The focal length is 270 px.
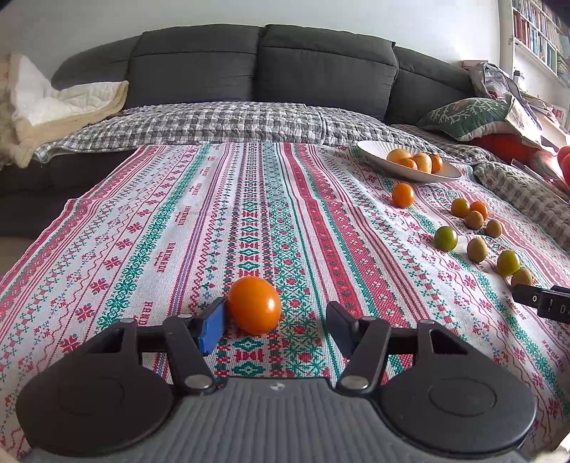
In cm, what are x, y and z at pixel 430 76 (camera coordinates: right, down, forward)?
(72.3, -79.2, 91.0)

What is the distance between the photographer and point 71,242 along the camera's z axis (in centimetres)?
21.5

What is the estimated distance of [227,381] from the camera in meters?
0.062

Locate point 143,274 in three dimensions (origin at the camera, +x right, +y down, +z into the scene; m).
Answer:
(-0.104, 0.024, 0.187)

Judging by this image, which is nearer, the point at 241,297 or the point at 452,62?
the point at 241,297

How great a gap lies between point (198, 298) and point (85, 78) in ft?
4.605

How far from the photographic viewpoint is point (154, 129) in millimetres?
528

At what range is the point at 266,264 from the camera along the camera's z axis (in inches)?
8.25

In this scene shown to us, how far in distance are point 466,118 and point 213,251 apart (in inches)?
33.67

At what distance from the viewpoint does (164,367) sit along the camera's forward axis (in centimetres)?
12.4

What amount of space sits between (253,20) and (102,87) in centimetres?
79.4

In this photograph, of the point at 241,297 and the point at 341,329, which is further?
the point at 241,297

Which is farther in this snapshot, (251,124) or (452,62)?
(452,62)

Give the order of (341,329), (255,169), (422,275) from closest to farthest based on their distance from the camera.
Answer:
1. (341,329)
2. (422,275)
3. (255,169)

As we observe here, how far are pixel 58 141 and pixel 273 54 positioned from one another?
2.910 ft

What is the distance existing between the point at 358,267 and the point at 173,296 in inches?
5.75

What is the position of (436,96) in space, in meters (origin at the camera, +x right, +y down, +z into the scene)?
(0.738, -0.683, 0.925)

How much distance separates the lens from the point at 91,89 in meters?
0.819

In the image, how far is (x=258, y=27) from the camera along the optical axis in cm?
95.9

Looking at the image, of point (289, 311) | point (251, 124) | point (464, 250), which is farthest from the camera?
point (251, 124)

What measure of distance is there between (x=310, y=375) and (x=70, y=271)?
21.0 centimetres

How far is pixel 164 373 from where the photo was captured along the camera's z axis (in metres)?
0.121

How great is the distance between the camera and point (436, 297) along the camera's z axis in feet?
0.582
